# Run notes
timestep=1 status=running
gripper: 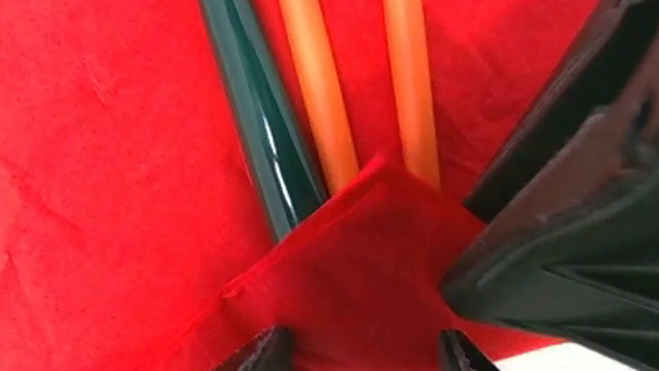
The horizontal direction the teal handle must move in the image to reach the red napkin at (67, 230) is left.
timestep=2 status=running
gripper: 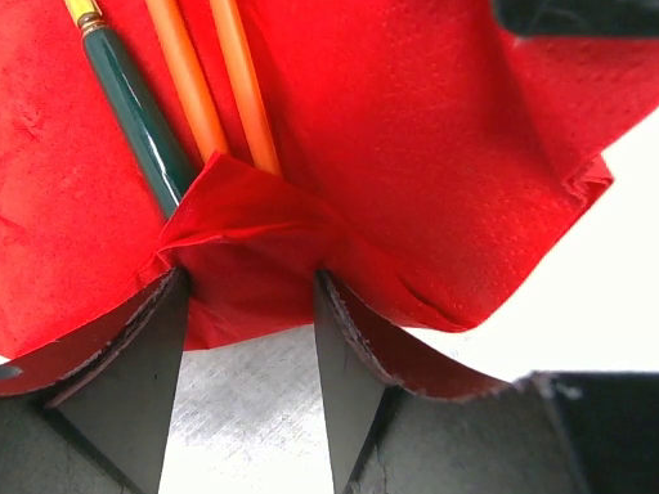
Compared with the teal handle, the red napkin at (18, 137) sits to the left in the photo.
